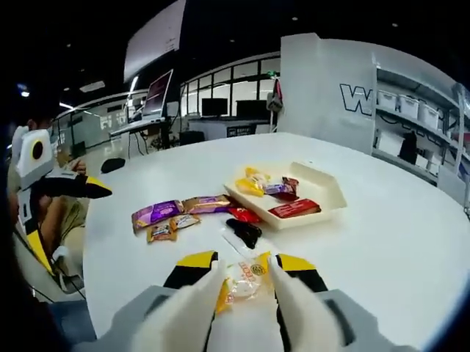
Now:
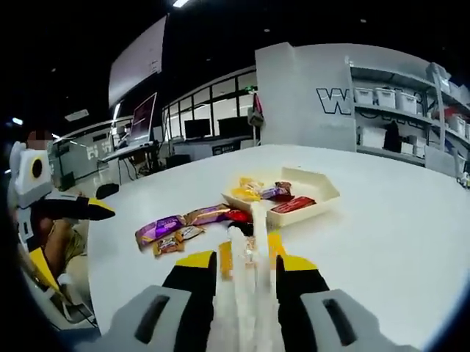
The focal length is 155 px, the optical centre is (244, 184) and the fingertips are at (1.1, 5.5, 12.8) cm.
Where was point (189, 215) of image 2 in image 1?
[187, 203]
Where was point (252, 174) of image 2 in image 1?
[260, 165]
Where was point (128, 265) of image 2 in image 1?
[121, 247]
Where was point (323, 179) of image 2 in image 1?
[332, 181]
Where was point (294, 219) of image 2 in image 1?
[294, 223]
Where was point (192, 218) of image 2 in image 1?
[190, 207]
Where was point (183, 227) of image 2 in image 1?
[180, 215]
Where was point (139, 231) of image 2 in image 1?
[135, 213]
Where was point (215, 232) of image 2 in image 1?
[210, 225]
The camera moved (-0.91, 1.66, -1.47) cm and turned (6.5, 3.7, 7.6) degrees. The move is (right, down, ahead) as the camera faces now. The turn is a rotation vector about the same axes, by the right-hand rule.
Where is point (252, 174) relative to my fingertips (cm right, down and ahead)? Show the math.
Match in image 1: (260, 165)
Lens distortion: small
Corrected for the turn = (260, 165) rotated by (-6.5, -3.7, -7.6) degrees = (248, 181)
Disparity in y = 181 - 174 = 7 px, too small to triangulate
Estimated depth ≈ 36.1 cm
Right of the camera ≈ 2.0 cm
Down from the camera ≈ -2.4 cm
Offset = (right, down, depth) - fingertips = (2.0, -2.4, 36.1) - (1.1, 5.5, 12.8) = (0.9, -7.9, 23.3) cm
Between the fingers? no
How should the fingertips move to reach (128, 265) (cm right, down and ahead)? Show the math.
Match in image 1: (121, 247)
Lens distortion: too large to triangulate
Estimated depth ≈ 13.7 cm
Right of the camera ≈ -15.0 cm
Down from the camera ≈ 10.5 cm
Offset = (right, down, depth) - fingertips = (-15.0, 10.5, 13.7) - (1.1, 5.5, 12.8) = (-16.1, 5.0, 0.9) cm
Between the fingers? no
